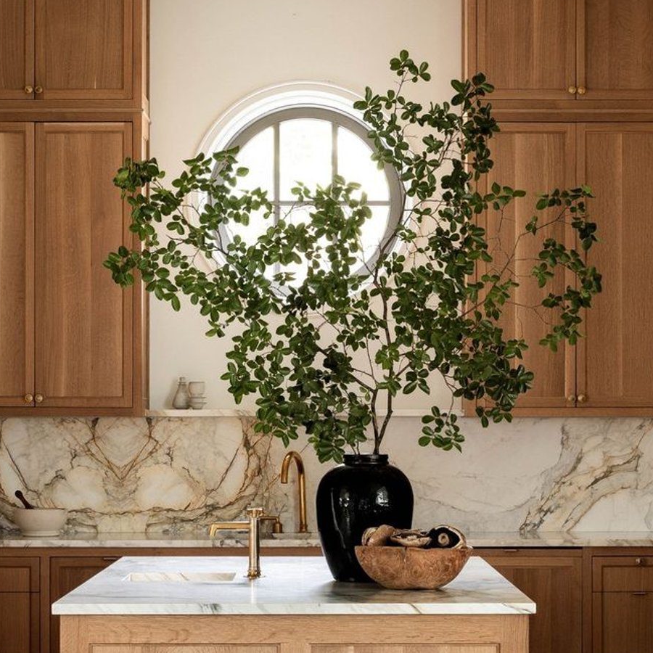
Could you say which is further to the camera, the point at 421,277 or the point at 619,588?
the point at 619,588

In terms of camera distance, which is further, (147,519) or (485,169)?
(147,519)

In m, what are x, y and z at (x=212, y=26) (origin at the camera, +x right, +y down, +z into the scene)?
(-0.52, -1.36, 5.83)

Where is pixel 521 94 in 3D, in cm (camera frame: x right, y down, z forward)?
(82, -98, 539)

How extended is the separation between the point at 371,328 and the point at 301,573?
787 millimetres

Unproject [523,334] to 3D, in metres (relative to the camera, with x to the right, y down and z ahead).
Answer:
(0.84, 0.04, 5.36)

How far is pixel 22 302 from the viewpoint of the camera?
5364 millimetres

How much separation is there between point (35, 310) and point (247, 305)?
6.45 feet

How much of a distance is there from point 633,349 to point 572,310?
1.77 meters

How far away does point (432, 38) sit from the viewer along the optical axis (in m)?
5.83

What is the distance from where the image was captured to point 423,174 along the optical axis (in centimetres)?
364

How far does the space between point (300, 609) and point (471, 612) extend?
43 centimetres

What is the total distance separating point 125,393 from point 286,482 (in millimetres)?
808

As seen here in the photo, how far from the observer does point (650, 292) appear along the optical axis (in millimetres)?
5356

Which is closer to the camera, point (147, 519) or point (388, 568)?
point (388, 568)

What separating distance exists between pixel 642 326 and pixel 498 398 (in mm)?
1959

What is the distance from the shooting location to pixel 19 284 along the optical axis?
211 inches

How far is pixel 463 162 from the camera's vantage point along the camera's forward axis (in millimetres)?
5191

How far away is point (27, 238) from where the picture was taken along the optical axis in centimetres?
538

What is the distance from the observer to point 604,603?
16.6ft

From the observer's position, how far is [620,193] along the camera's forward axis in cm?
538
